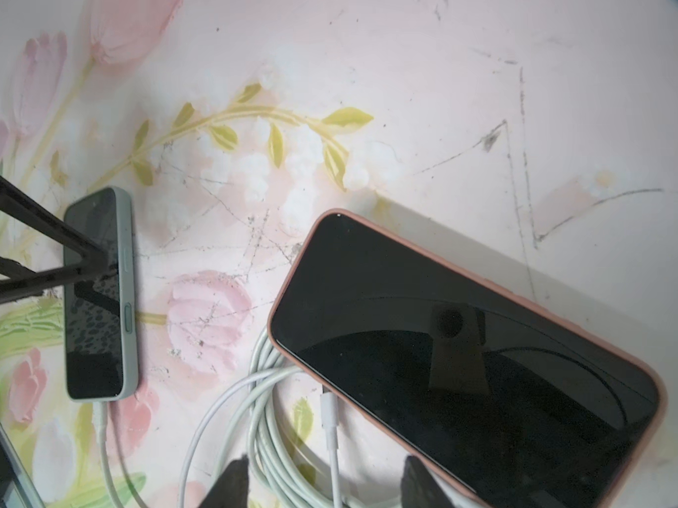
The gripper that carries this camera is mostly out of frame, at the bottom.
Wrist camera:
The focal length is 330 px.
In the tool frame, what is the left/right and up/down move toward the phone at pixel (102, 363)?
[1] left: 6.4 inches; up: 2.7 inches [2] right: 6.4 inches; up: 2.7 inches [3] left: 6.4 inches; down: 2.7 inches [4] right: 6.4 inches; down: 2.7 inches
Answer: 3
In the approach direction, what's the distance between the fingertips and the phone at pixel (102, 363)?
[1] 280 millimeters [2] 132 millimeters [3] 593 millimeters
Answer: 2
